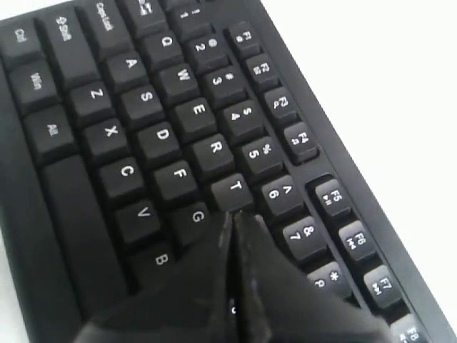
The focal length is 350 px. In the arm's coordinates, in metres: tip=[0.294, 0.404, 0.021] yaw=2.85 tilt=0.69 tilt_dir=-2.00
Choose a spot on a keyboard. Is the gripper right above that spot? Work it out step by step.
Keyboard: pixel (154, 114)
Going straight down, the gripper lands at: (226, 258)
Error right in the picture ≈ -0.031 m
Error up in the picture ≈ 0.059 m
Picture right, in the arm's axes = (cos(yaw), sin(yaw)) = (cos(2.85), sin(2.85)) = (-0.958, 0.287)
Picture up, in the arm's axes = (-sin(yaw), cos(yaw)) = (-0.287, -0.958)
Move = error right * picture right + error up * picture up = -0.031 * (-0.958, 0.287) + 0.059 * (-0.287, -0.958) = (0.013, -0.065) m
New position = tip + move = (0.294, 0.404) + (0.013, -0.065) = (0.307, 0.339) m
Length of the move = sqrt(0.013^2 + (-0.065)^2) = 0.066 m
Lined up (within 0.02 m)? 0.066 >= 0.02, so no
